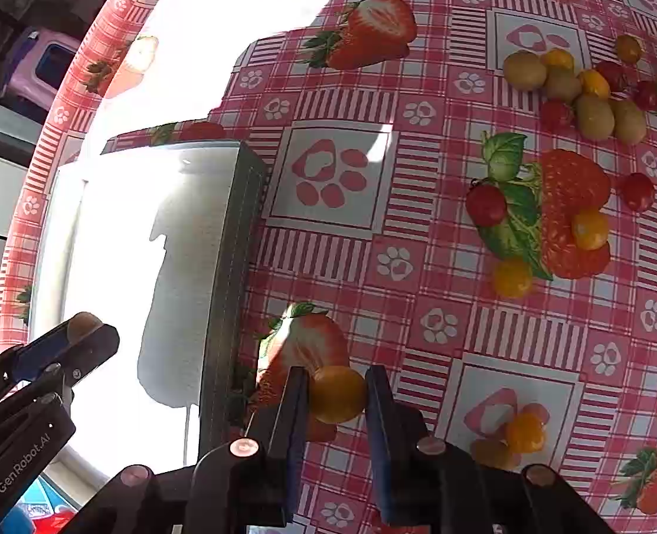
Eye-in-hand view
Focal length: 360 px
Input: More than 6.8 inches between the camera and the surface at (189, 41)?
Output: yes
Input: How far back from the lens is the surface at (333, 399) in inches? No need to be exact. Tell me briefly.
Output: Its depth is about 4 inches.
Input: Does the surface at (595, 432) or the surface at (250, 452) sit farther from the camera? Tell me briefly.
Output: It's the surface at (595, 432).
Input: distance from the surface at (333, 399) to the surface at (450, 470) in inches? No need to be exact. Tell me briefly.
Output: My estimate is 2 inches.
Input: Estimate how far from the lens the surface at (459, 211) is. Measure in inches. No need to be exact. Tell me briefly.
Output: I'd estimate 7 inches.
